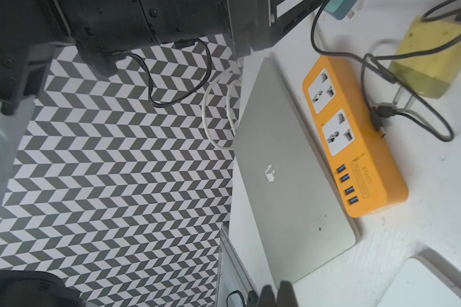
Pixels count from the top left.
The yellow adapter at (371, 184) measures 5.0 centimetres across.
